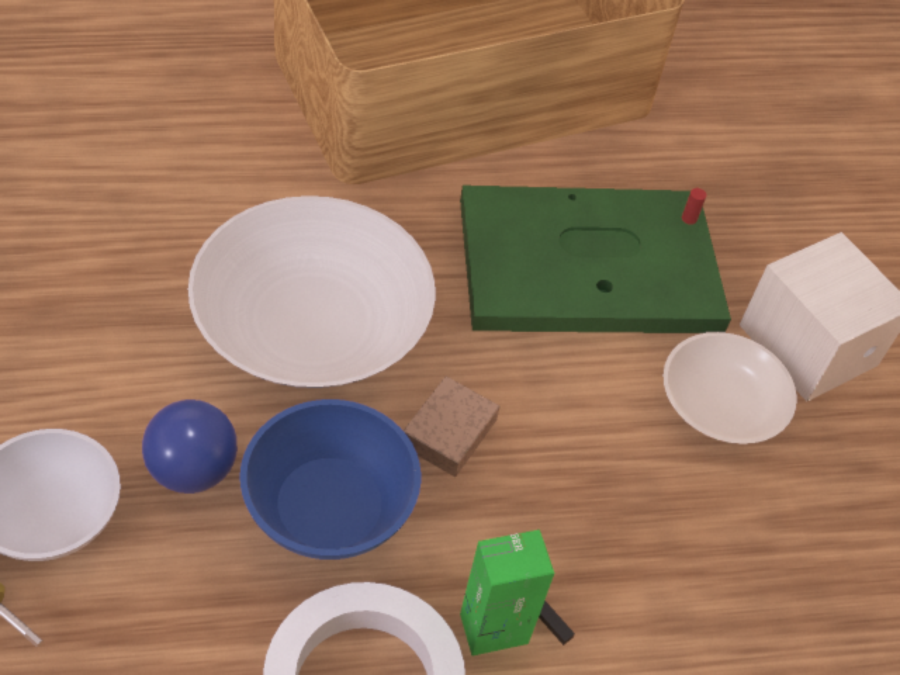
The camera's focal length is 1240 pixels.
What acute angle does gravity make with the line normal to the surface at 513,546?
0°.
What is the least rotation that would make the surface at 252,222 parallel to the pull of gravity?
32°.
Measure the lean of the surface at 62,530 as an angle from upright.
89°.
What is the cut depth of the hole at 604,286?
0.01 m.
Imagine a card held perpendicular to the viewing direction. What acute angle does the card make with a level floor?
37°.
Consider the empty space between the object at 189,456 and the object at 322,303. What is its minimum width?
0.03 m.
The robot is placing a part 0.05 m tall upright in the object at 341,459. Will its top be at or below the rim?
No.
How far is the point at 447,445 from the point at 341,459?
0.07 m.
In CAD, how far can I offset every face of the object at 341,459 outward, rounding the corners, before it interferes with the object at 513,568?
0.05 m.
